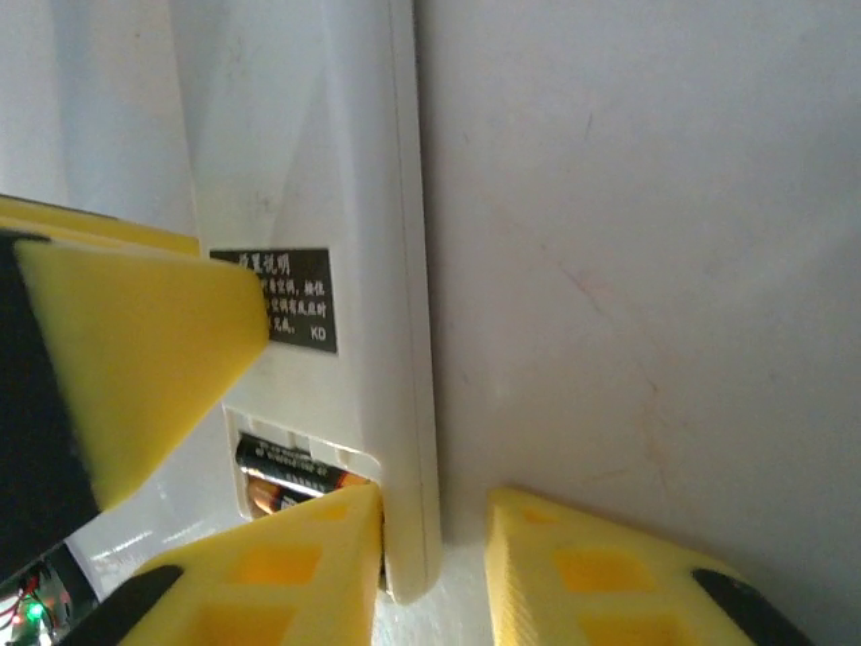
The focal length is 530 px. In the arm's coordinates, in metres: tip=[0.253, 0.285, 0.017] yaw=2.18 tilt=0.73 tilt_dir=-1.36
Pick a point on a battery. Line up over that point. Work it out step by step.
Battery: at (299, 474)
Where the gripper would land: (435, 512)
Error right in the image ~ -0.027 m
Error up in the image ~ 0.002 m
Image right, in the arm's axes = (cos(yaw), sin(yaw)) = (cos(2.18), sin(2.18)) = (-0.572, 0.820)
Image up, in the arm's axes = (-sin(yaw), cos(yaw)) = (-0.820, -0.572)
Move = error right * image right + error up * image up = -0.027 * (-0.572, 0.820) + 0.002 * (-0.820, -0.572) = (0.014, -0.023) m
New position = tip + move = (0.253, 0.285) + (0.014, -0.023) = (0.267, 0.262) m
Length of the move = sqrt(0.014**2 + (-0.023)**2) = 0.027 m
Already lined up (within 0.02 m)? 0.027 >= 0.02, so no
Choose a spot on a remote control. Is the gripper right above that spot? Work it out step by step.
Remote control: at (316, 189)
Where the gripper would land: (435, 512)
Error right in the image ~ -0.015 m
Error up in the image ~ 0.056 m
Image right, in the arm's axes = (cos(yaw), sin(yaw)) = (cos(2.18), sin(2.18)) = (-0.572, 0.820)
Image up, in the arm's axes = (-sin(yaw), cos(yaw)) = (-0.820, -0.572)
Move = error right * image right + error up * image up = -0.015 * (-0.572, 0.820) + 0.056 * (-0.820, -0.572) = (-0.037, -0.044) m
New position = tip + move = (0.253, 0.285) + (-0.037, -0.044) = (0.216, 0.241) m
Length of the move = sqrt((-0.037)**2 + (-0.044)**2) = 0.057 m
Lined up (within 0.02 m)? 0.057 >= 0.02, so no
